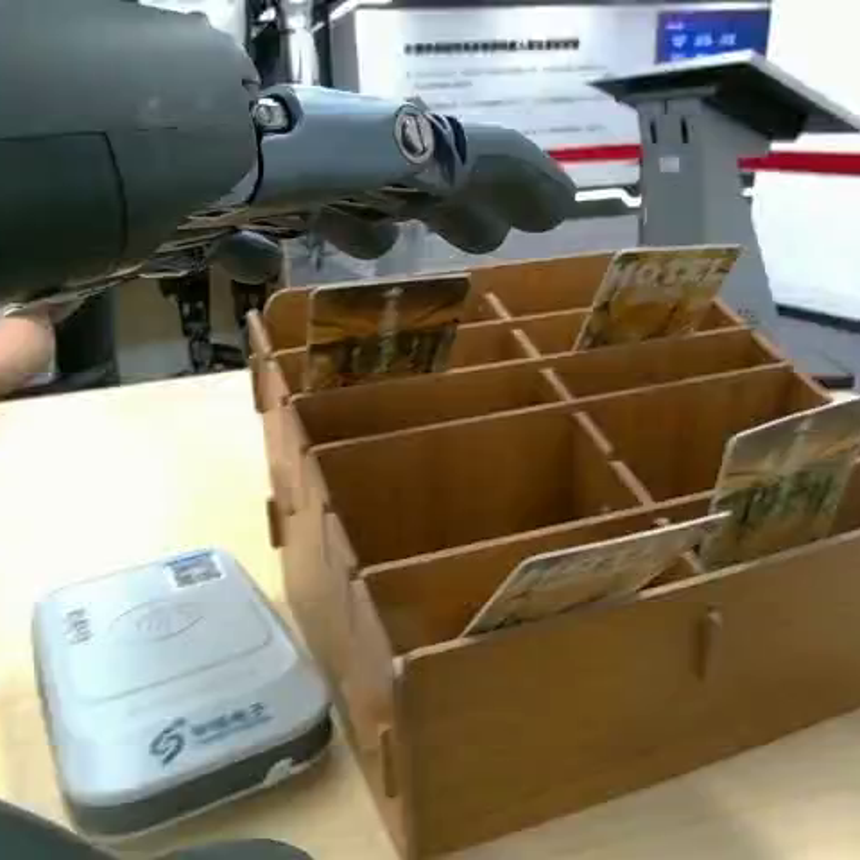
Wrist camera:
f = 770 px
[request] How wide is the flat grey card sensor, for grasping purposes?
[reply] 8.2 cm
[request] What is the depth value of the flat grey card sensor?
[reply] 24.8 cm
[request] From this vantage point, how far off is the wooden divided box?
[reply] 21.9 cm
